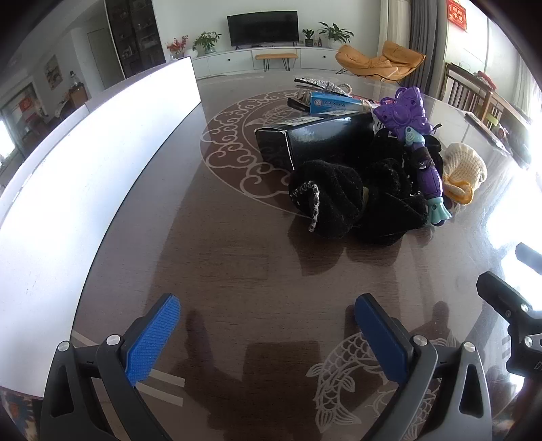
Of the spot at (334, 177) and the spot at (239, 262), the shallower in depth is the spot at (334, 177).
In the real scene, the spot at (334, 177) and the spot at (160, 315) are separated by 11.9 cm, point to point.
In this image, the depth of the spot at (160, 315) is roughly 8.7 cm.
